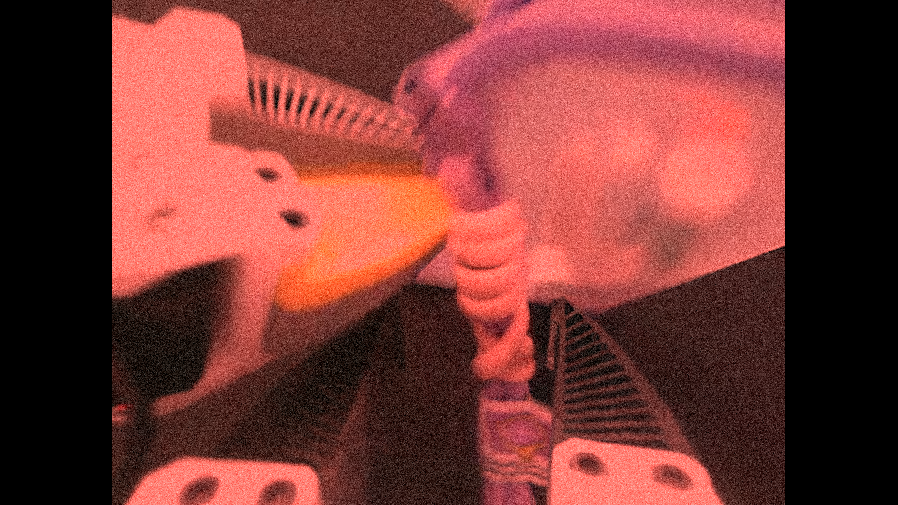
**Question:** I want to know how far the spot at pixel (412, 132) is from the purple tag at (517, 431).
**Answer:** The estimated distance from the purple tag at (517, 431) to the spot at pixel (412, 132) is 3.5 inches.

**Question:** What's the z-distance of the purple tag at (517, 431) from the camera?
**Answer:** The estimated depth of the purple tag at (517, 431) from the camera is 5.3 inches.

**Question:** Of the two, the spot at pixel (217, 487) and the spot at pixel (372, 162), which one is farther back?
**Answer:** Of the two, the spot at pixel (217, 487) and the spot at pixel (372, 162), the farther is the spot at pixel (372, 162).

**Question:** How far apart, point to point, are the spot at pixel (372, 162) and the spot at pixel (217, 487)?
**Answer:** The distance separating the spot at pixel (372, 162) and the spot at pixel (217, 487) is roughly 3.3 inches.

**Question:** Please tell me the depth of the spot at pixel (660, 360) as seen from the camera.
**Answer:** The picture puts the spot at pixel (660, 360) at a depth of 10.9 inches.

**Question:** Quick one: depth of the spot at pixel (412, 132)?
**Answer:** The camera is separated from the spot at pixel (412, 132) by 5.3 inches.

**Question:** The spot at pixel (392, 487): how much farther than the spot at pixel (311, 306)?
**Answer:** The depth offset of the spot at pixel (392, 487) relative to the spot at pixel (311, 306) is 4.5 inches.

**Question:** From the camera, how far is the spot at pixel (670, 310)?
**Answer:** From the lens, the spot at pixel (670, 310) is about 11.9 inches away.

